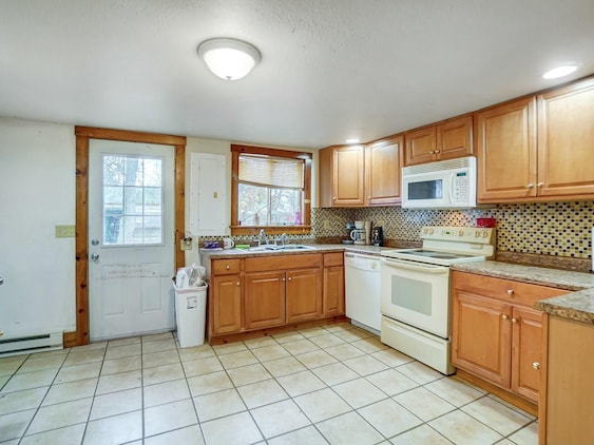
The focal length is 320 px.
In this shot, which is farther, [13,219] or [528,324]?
[13,219]

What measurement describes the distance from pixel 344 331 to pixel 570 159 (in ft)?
8.09

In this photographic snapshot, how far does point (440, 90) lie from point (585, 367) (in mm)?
1787

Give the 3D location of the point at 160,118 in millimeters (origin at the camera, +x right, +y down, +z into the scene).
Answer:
(-1213, -930, 2880)

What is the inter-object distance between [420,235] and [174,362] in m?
2.61

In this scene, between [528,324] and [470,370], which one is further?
[470,370]

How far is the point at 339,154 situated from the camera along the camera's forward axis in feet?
12.8

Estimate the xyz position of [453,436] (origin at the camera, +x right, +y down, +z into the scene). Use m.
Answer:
(0.87, 1.19, 1.76)

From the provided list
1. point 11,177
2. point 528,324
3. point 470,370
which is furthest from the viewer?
point 11,177

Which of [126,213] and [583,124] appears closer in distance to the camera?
[583,124]

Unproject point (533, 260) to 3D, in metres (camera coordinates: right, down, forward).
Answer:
(1.83, 0.30, 2.42)

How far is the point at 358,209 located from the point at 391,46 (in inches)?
113

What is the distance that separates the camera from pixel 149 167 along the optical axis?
340 centimetres

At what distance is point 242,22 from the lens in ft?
4.75

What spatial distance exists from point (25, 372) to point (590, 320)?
142 inches

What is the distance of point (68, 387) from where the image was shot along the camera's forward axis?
2331mm

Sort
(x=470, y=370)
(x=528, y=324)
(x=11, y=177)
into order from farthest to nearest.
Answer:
(x=11, y=177) → (x=470, y=370) → (x=528, y=324)

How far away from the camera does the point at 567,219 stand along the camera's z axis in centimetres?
226

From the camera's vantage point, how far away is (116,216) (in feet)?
10.7

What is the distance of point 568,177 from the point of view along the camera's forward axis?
2.01 meters

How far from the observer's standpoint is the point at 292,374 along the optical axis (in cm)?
249

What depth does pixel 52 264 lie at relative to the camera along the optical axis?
10.0 feet

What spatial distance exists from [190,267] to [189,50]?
2129 millimetres
